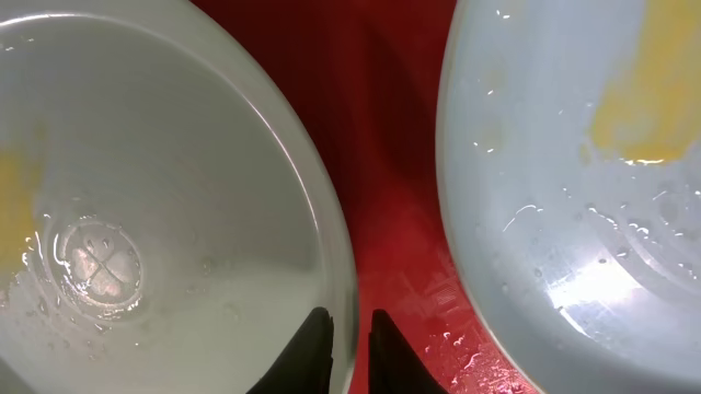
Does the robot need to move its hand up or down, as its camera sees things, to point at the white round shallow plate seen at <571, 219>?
up
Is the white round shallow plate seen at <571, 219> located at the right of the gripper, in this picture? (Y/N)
Y
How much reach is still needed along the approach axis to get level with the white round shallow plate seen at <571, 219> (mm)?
about 12 millimeters
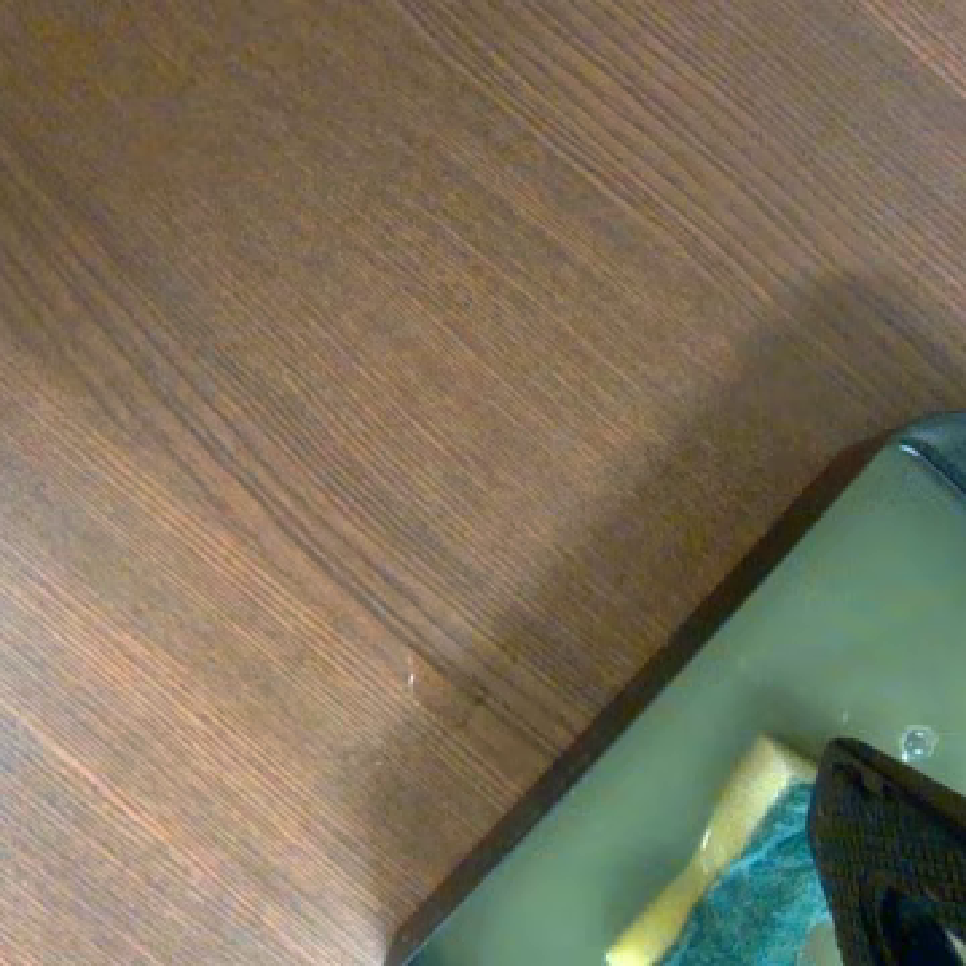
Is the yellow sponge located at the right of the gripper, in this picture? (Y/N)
Y
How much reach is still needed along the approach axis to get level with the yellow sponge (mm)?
about 149 millimeters
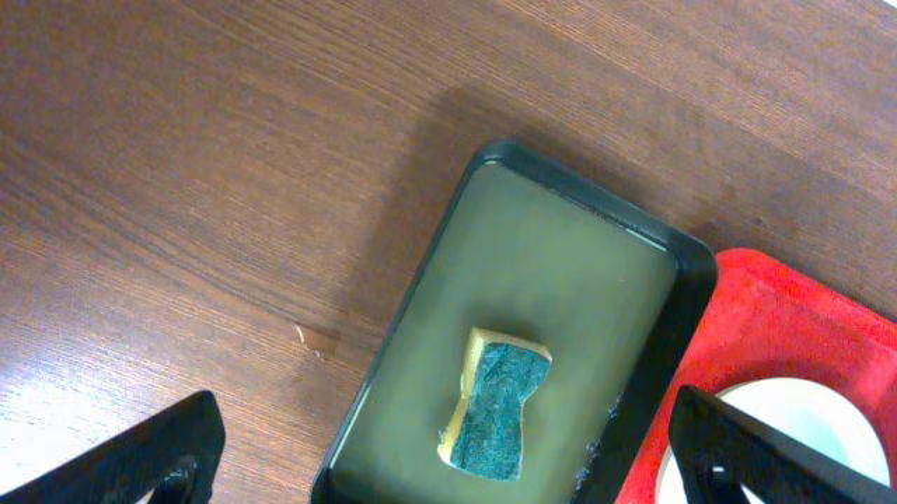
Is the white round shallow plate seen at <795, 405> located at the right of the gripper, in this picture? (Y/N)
Y
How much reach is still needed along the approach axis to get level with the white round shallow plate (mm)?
about 195 millimeters
